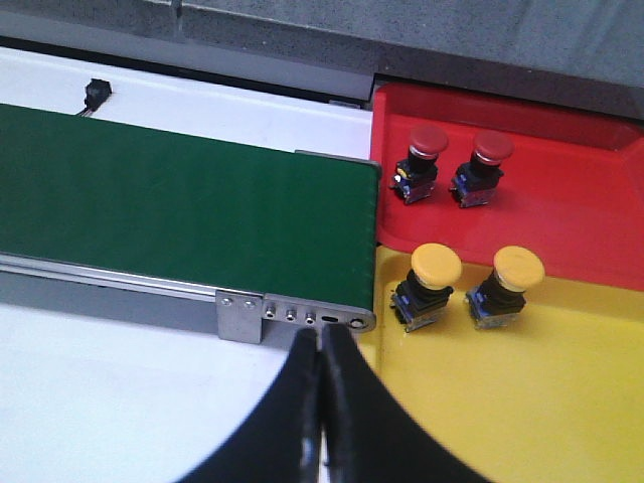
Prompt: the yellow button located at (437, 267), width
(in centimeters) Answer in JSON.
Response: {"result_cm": 3.6}

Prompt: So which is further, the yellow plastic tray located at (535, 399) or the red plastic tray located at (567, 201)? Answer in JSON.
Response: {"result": "red plastic tray"}

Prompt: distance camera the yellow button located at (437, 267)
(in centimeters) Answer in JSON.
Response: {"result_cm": 36.1}

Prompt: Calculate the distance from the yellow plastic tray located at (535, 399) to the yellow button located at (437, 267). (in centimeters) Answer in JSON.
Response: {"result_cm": 13.2}

